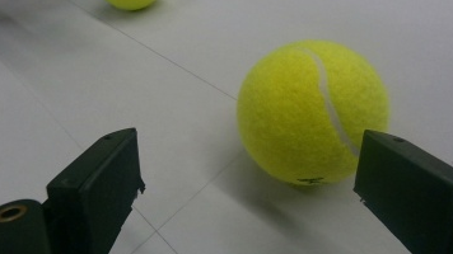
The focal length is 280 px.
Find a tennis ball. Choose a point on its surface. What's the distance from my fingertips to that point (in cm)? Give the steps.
Where the fingertips would meet: at (243, 151), depth: about 11.2 cm
Tennis ball: at (313, 95), depth: about 10.5 cm
Forward = object depth - fingertip depth = 10.5 - 11.2 = -0.7 cm
Right of the fingertips: about 2.6 cm
Down from the fingertips: about -2.2 cm
Straight-line distance = sqrt(forward^2 + right^2 + down^2) = sqrt((-0.7)^2 + 2.6^2 + (-2.2)^2) = 3.5 cm
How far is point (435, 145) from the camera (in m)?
0.156
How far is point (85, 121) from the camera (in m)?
0.183
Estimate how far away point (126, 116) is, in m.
0.184
